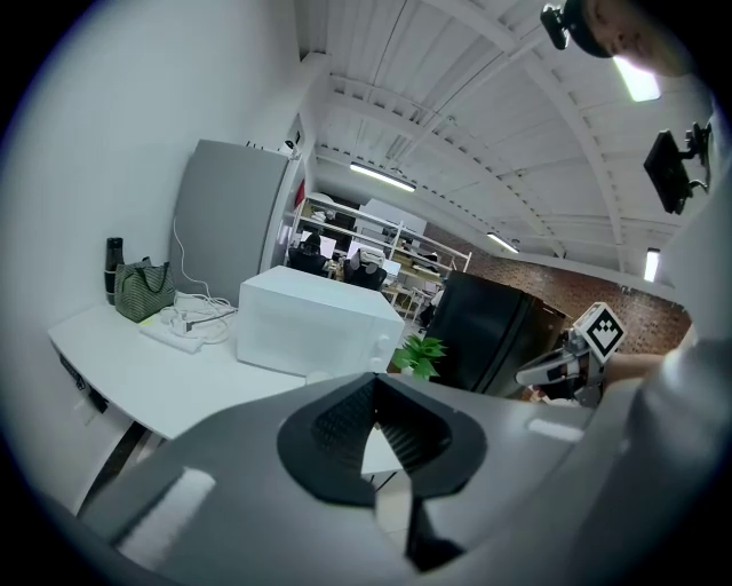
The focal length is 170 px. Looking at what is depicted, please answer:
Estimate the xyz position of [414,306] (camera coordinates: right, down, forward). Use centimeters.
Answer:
(99.8, 31.3, 359.6)

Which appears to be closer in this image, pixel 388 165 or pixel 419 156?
pixel 419 156

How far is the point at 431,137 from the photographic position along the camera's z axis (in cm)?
166.7

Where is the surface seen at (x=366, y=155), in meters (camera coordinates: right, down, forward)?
(-0.021, -2.459, 2.639)

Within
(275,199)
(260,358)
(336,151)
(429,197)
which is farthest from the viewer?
(429,197)

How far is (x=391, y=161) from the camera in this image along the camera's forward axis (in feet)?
8.587

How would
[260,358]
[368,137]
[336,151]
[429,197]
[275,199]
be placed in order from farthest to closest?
[429,197], [336,151], [368,137], [275,199], [260,358]

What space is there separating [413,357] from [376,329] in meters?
0.245

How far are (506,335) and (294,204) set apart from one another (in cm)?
111.5

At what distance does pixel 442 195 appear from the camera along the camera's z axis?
3.178 meters

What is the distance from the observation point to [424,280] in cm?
346.1

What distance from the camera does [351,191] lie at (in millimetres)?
3599

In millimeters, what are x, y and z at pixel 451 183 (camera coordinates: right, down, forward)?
(1476, -1911, 2596)

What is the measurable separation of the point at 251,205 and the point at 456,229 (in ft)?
14.304

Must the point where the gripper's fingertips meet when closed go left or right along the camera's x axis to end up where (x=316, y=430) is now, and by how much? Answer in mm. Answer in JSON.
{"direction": "left", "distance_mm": 26}

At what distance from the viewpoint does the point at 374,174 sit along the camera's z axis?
244.9cm

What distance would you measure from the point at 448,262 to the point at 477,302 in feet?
13.278

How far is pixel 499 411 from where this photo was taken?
49mm

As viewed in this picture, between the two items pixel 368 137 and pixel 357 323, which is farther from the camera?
pixel 368 137

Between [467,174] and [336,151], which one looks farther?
[336,151]

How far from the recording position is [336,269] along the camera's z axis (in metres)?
2.549

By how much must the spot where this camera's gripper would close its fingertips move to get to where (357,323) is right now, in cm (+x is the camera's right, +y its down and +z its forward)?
(-3.5, 3.0, 33.7)

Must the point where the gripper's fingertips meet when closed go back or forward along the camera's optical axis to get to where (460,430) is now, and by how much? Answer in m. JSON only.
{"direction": "back", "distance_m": 0.066}

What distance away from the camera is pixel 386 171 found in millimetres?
2994

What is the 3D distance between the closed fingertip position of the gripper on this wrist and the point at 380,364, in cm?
41.0

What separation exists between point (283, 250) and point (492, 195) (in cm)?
322.2

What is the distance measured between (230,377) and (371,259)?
156.2cm
